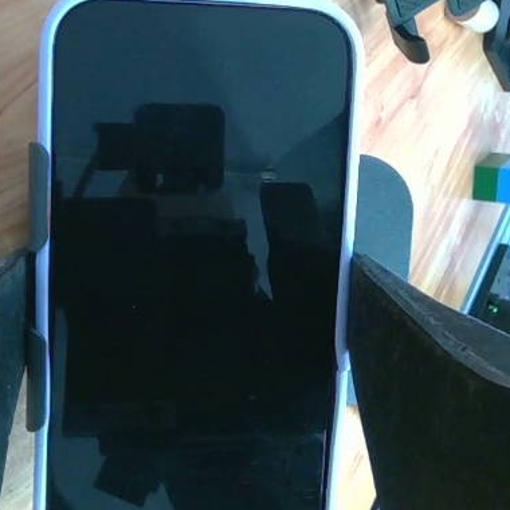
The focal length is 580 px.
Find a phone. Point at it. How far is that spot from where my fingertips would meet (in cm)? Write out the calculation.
Where the fingertips would meet: at (191, 261), depth ~ 14.9 cm
Phone: at (200, 77), depth ~ 13.0 cm
Ahead = object depth - fingertip depth = 13.0 - 14.9 = -1.9 cm
Right of the fingertips ~ 0.2 cm
Down from the fingertips ~ -4.3 cm
Total distance = sqrt(ahead**2 + right**2 + down**2) = sqrt((-1.9)**2 + 0.2**2 + (-4.3)**2) = 4.7 cm
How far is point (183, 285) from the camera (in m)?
0.133
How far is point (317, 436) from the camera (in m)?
0.138
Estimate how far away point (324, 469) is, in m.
0.139
